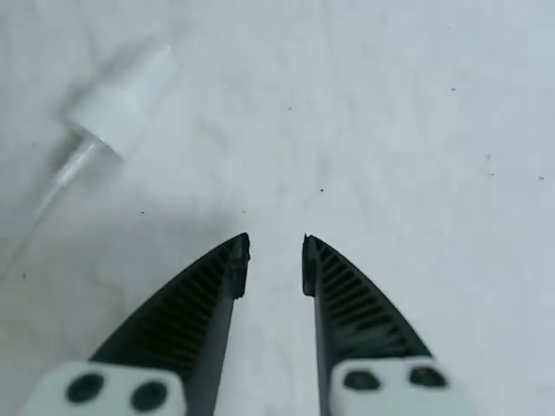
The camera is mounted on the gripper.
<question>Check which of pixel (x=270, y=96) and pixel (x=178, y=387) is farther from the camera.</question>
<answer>Pixel (x=270, y=96).</answer>
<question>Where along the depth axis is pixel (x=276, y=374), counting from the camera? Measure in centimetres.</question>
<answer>Around 16 cm.</answer>
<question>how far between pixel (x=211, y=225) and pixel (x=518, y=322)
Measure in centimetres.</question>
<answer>Around 16 cm.</answer>
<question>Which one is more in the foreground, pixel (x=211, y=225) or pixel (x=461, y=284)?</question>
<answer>Pixel (x=211, y=225).</answer>
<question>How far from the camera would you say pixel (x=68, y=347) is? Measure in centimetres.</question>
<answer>Around 14 cm.</answer>
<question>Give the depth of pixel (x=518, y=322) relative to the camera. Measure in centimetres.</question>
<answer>Around 20 cm.</answer>
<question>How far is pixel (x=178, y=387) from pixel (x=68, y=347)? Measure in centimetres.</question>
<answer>Around 9 cm.</answer>
